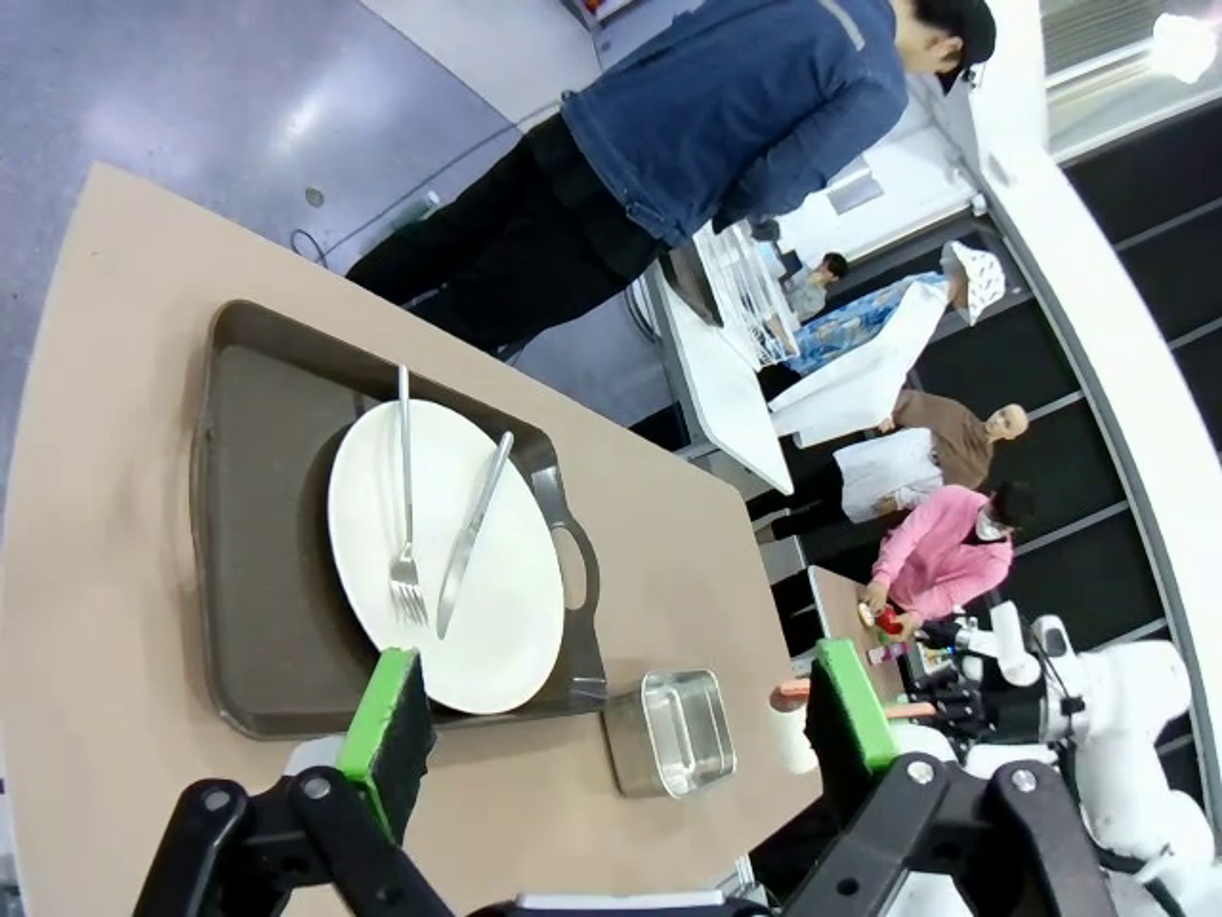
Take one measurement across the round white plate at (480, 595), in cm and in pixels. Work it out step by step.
True span ≈ 25.1 cm
Opposite edges: (372, 411), (519, 705)
Apparent span = sqrt((519 - 372)^2 + (705 - 411)^2) = 329 px
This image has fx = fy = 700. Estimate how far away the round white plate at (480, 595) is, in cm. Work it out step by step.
Distance = focal length * true span / apparent span = 700 * 25.1 / 329 = 53.4 cm
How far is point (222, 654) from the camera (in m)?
0.343
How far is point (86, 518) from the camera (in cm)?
29.8
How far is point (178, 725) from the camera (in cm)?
30.2
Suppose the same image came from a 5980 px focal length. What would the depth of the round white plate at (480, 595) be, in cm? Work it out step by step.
Distance = focal length * true span / apparent span = 5980 * 25.1 / 329 = 456.2 cm
